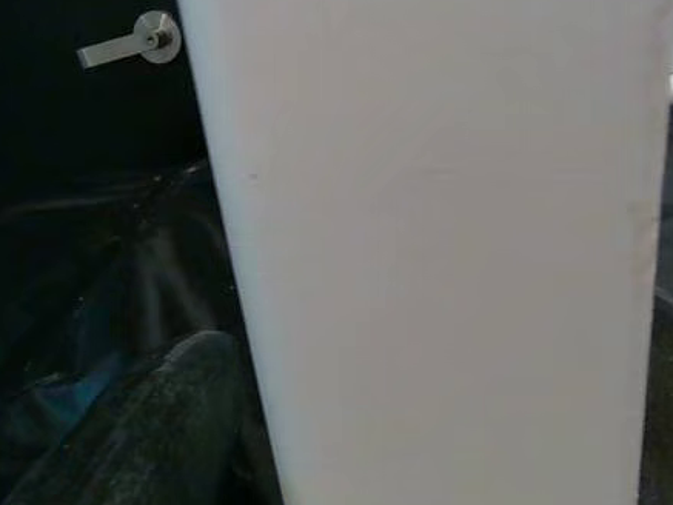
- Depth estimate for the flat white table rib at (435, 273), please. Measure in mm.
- Its depth is about 61 millimetres.
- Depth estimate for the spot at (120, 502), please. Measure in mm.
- Its depth is about 62 millimetres.
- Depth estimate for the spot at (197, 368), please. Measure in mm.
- Its depth is about 84 millimetres.
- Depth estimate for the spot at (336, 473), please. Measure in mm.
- Its depth is about 68 millimetres.
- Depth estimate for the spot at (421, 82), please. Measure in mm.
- Its depth is about 57 millimetres.
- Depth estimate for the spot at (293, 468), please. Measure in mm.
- Its depth is about 68 millimetres.
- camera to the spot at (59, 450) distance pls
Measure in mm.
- That's 66 millimetres.
